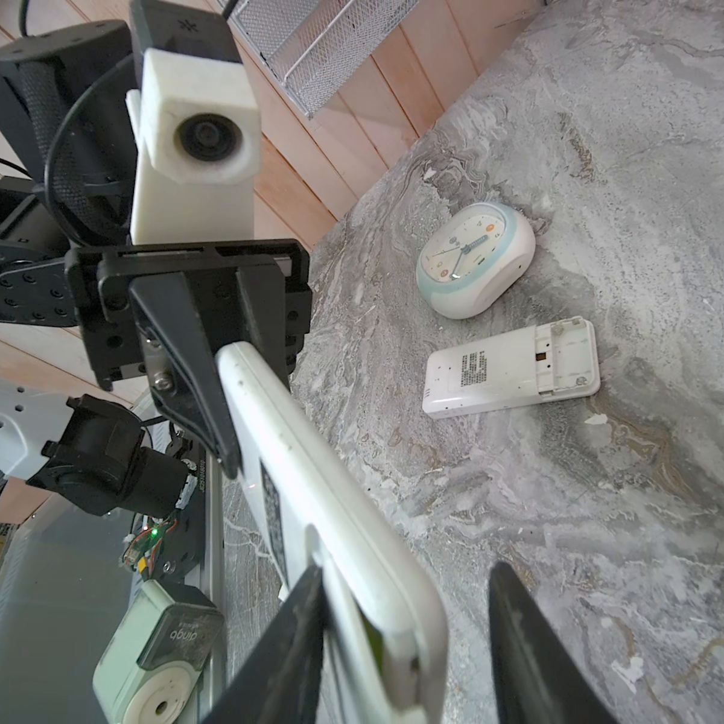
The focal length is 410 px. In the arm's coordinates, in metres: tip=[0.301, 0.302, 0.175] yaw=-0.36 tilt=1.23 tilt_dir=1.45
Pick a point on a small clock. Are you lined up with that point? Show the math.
Small clock: pixel (476, 254)
Spot straight below the gripper: (400, 585)
Error right in the picture ≈ -0.005 m, ignoring height (the point only appears right of the landing spot because of the viewpoint)
Error up in the picture ≈ 0.250 m
Picture right, in the arm's axes = (cos(yaw), sin(yaw)) = (cos(-0.36), sin(-0.36)) = (0.936, -0.352)
Picture up, in the arm's axes = (-sin(yaw), cos(yaw)) = (0.352, 0.936)
Move = error right × picture right + error up × picture up = -0.005 × (0.936, -0.352) + 0.250 × (0.352, 0.936) = (0.083, 0.236) m
New position = tip + move = (0.301, 0.302) + (0.083, 0.236) = (0.384, 0.538) m
Distance to move = √(0.083² + 0.236²) = 0.250 m
Lined up (within 0.02 m)? 0.250 ≥ 0.02, so no
